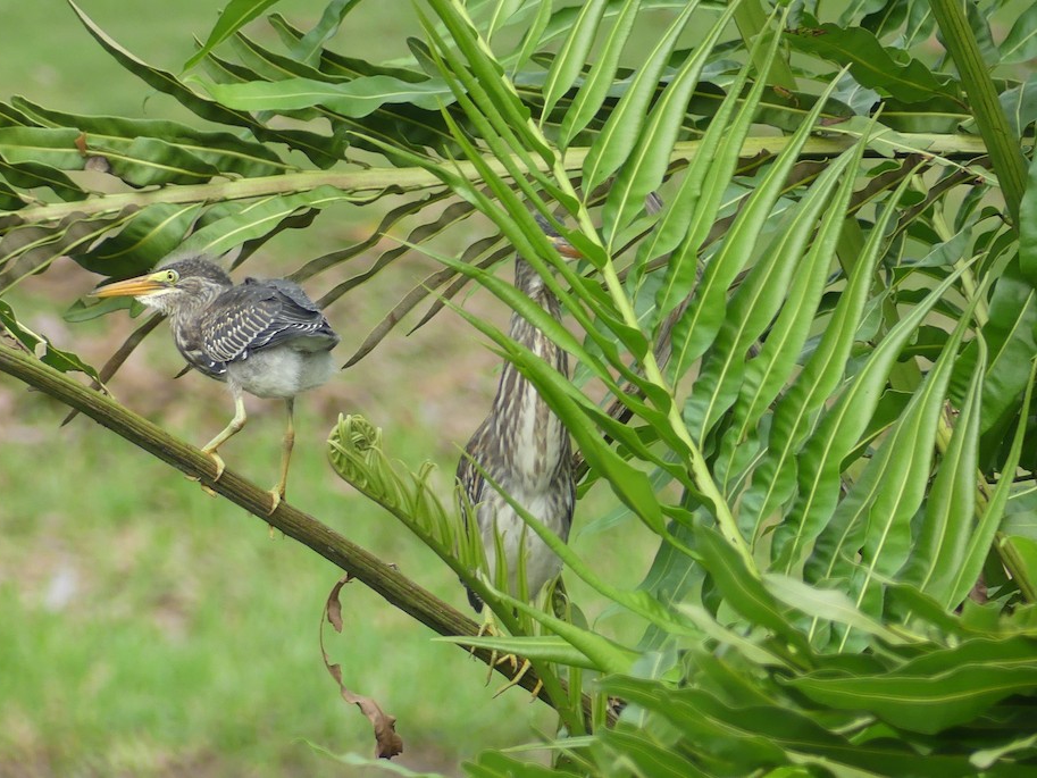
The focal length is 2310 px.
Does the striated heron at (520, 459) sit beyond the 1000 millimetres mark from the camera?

Yes.

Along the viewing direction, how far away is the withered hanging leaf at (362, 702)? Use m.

Around 1.456 metres.

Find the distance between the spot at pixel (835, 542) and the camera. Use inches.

It's roughly 46.8 inches from the lens.

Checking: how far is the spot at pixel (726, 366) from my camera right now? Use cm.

It's roughly 123.1 centimetres from the lens.

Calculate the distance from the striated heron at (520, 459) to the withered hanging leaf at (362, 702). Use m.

Around 0.499 metres, point to point.

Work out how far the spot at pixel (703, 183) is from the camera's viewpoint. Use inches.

Its depth is about 49.9 inches.

